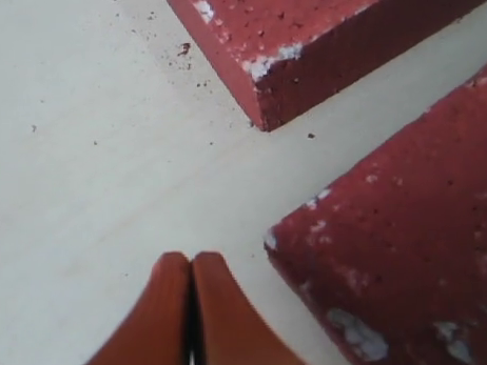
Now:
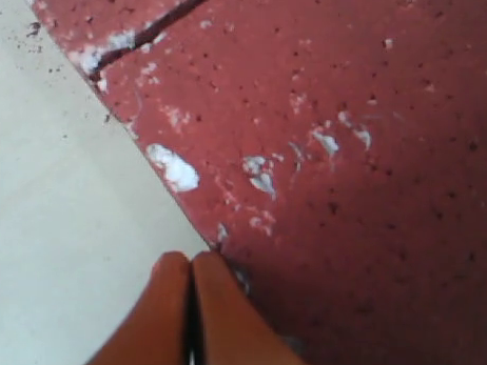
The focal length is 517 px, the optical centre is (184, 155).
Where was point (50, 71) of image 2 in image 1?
[197, 85]
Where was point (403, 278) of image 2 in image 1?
out of view
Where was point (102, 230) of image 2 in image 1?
[246, 230]
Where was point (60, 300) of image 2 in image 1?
hidden
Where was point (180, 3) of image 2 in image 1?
[346, 19]
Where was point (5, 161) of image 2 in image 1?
[157, 164]
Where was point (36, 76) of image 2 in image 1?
[185, 90]
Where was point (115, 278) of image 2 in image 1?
[258, 275]
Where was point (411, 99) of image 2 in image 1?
out of view
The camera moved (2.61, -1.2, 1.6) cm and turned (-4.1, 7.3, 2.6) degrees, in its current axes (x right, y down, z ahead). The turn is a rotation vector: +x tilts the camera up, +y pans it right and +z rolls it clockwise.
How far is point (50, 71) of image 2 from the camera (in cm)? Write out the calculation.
In image 1: (197, 85)
Lens distortion: small
Corrected for the turn = (197, 85) rotated by (4.1, -7.3, -2.6) degrees = (127, 47)
Shift in x = 127 - 50 = 77 px
Pixels from centre = 127 - 184 = -57 px
Depth = (focal length · move right - pixels from centre · move ahead) / shift = (517 · 2.61 - (-57) · 1.6) / 77 = (1349.37 - (-91.2)) / 77 = 1440.57 / 77 = 18.7 cm
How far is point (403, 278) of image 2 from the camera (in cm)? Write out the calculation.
In image 1: out of view, so can't triangulate
Estimated depth ≈ 11.1 cm
